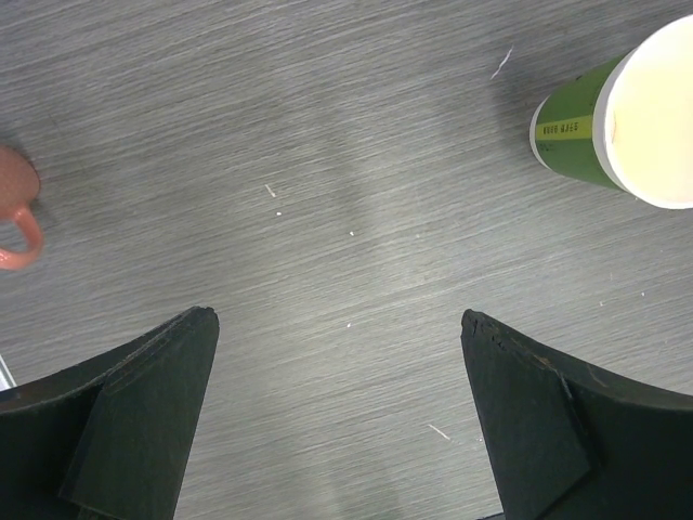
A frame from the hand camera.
The camera is separated from the point at (412, 210) by 315 mm.
The camera is separated from the point at (429, 237) by 321 mm.
The camera is separated from the point at (638, 349) by 350 mm.
The camera is separated from the point at (319, 399) by 349 mm.
